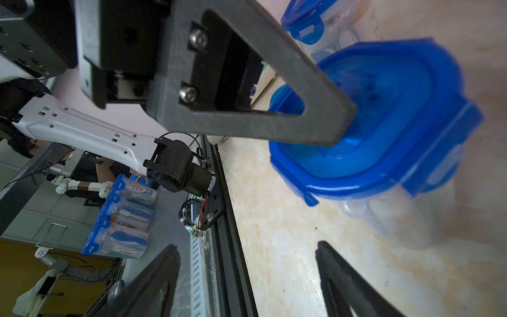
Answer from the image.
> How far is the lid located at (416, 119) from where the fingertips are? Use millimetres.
93 millimetres
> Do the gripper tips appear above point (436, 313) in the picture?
yes
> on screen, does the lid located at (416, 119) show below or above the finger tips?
above
